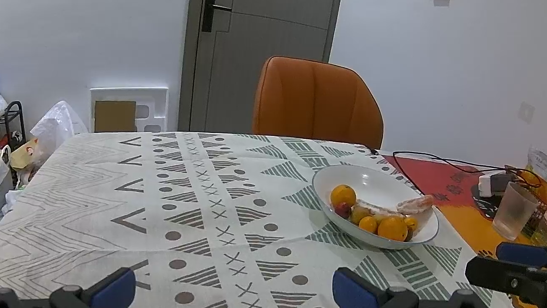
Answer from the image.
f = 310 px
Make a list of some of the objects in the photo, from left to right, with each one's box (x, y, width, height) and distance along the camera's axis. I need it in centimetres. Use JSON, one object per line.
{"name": "white plastic bag", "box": [30, 101, 58, 66], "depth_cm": 142.9}
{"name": "brown leather chair", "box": [252, 57, 131, 92], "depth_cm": 92.9}
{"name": "white bowl", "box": [313, 165, 126, 84], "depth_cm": 49.6}
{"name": "orange fruit", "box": [330, 185, 27, 23], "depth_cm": 44.0}
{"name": "orange fruit", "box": [358, 216, 20, 18], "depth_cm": 39.2}
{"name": "orange fruit", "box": [378, 216, 30, 25], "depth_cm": 36.9}
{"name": "white power adapter", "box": [478, 172, 39, 26], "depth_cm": 59.2}

